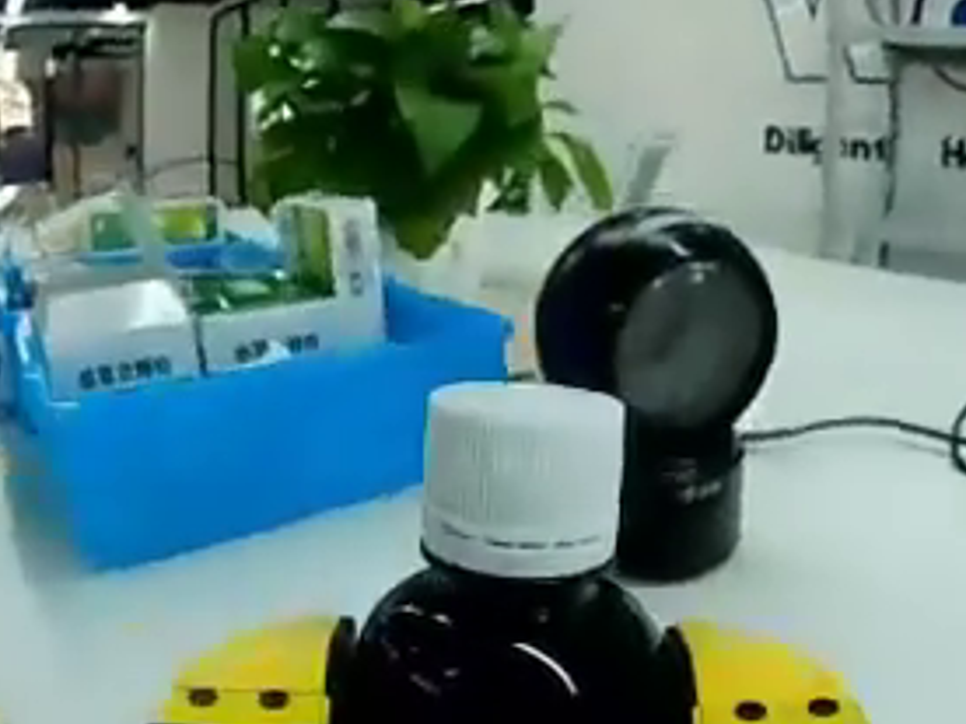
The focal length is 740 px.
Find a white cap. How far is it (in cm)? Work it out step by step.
Location: (519, 459)
Opposite edges: (424, 476), (616, 486)
Size in pixels = sqrt((616 - 424)**2 + (486 - 476)**2) = 192 px
Actual size ~ 2.5 cm
Distance from the camera = focal length * actual size / size in pixels = 740 * 2.5 / 192 = 9.6 cm
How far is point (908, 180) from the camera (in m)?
2.32
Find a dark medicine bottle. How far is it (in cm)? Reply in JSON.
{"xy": [502, 715], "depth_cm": 8.2}
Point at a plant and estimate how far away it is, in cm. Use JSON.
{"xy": [411, 110], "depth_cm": 55.7}
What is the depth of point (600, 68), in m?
3.03
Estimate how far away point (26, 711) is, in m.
0.16
